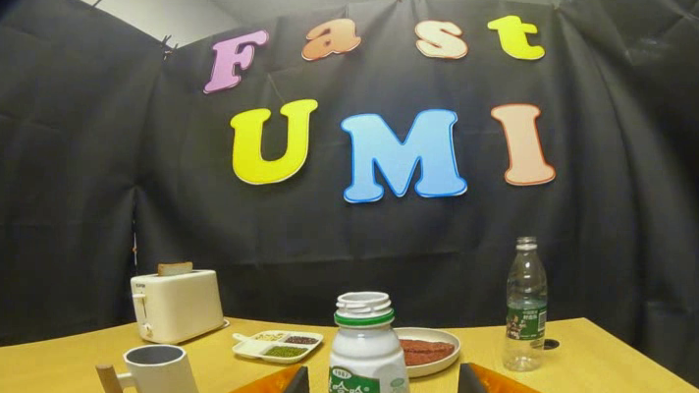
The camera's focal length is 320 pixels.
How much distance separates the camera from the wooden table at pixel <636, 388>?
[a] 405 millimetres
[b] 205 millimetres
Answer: b
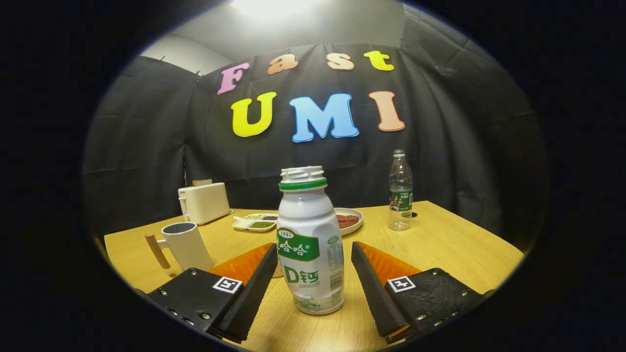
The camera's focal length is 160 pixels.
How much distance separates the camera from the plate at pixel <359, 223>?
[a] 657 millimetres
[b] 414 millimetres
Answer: b
